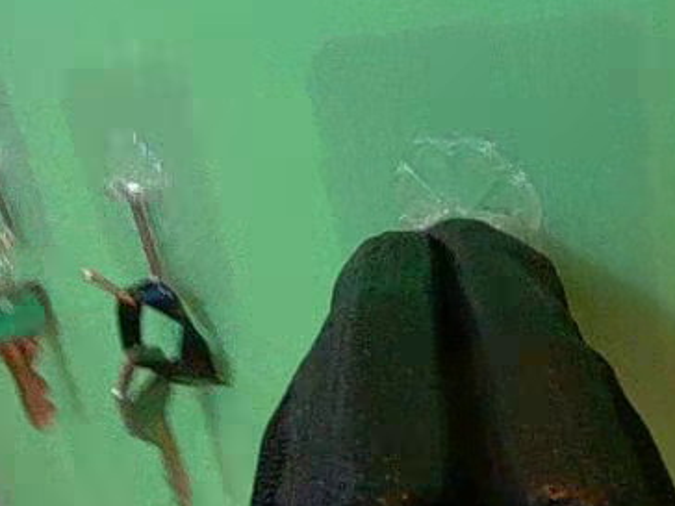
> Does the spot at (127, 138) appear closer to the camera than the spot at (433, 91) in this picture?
No
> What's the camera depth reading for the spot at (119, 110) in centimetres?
16 centimetres
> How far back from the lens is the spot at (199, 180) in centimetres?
15 centimetres
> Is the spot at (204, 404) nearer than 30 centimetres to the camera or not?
Yes
